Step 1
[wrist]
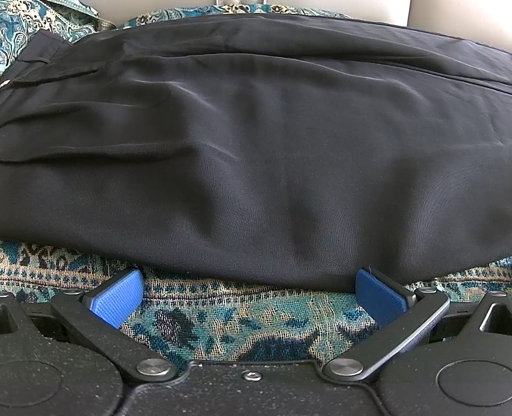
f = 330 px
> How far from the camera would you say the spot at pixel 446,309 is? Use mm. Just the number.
82
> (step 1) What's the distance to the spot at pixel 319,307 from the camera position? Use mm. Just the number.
128
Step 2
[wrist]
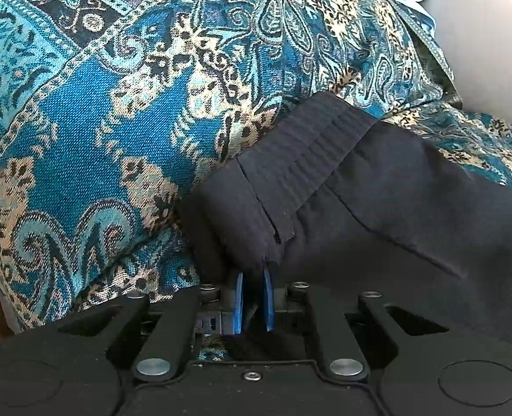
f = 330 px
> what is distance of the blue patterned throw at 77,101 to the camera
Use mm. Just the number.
134
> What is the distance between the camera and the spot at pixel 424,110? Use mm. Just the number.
351
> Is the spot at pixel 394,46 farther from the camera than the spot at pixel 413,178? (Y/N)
Y
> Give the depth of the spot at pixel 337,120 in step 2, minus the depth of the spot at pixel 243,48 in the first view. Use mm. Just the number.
-40
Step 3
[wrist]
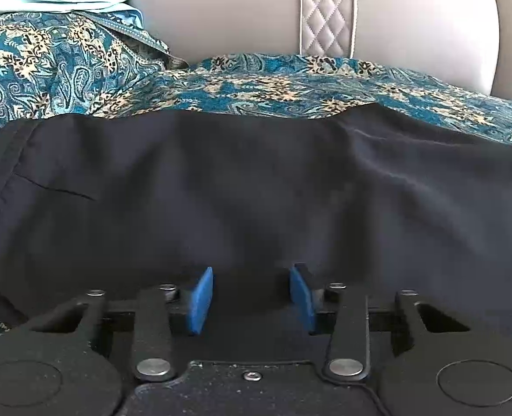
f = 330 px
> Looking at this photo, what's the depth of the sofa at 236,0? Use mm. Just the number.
443
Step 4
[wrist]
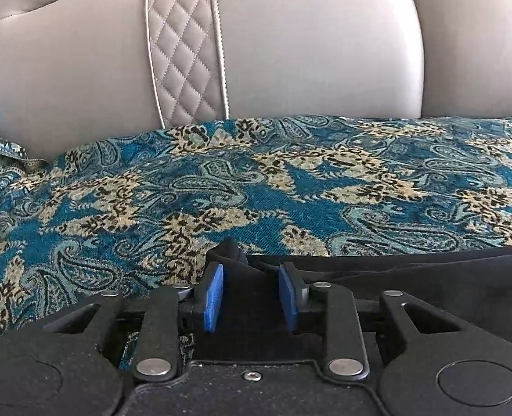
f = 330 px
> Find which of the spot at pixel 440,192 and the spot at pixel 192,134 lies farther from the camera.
spot at pixel 192,134
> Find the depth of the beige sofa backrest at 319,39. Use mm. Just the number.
357
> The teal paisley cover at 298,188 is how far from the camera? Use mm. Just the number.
257
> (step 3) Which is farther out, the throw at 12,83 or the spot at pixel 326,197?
throw at 12,83
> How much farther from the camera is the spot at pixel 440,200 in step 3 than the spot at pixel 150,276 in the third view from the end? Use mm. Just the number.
26
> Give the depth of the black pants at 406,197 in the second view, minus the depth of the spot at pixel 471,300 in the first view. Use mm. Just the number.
57
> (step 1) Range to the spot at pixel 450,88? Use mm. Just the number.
217
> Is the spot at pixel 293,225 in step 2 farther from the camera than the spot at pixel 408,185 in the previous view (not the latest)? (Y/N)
N
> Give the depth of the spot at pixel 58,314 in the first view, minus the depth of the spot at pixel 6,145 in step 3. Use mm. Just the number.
-148
